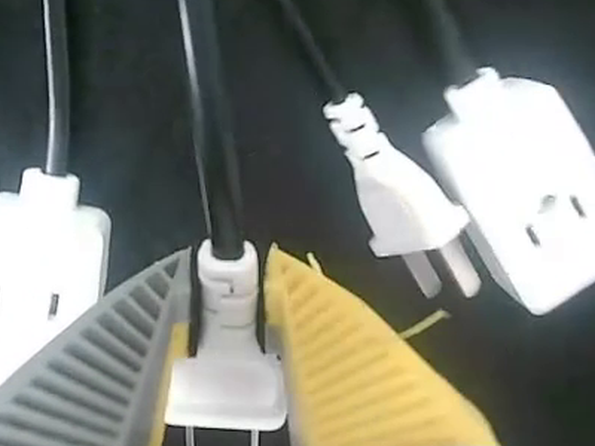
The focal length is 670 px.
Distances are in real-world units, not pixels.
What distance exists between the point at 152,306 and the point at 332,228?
0.054 meters

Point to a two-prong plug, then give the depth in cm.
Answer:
(226, 381), 13.3 cm

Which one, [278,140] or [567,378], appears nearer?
[278,140]

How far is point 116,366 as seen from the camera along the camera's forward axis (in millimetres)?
97

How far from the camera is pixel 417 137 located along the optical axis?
0.479 feet

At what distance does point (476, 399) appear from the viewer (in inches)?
6.92

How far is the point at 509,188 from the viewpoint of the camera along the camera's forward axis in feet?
0.445

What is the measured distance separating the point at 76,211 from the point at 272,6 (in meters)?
0.057

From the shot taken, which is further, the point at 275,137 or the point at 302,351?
the point at 275,137

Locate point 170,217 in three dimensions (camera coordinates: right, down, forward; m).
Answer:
(-0.028, -0.001, 0.146)

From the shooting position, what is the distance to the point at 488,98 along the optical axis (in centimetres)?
13.0

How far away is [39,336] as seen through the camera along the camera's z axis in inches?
5.34

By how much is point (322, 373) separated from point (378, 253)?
0.185ft

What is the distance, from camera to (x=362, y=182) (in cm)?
14.3

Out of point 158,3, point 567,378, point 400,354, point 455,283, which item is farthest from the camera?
point 567,378

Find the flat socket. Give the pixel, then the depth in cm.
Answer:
(18, 302), 13.2 cm

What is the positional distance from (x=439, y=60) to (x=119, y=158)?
7.0cm

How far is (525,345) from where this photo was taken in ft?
0.561

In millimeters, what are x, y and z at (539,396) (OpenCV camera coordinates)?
(61, 43, 177)
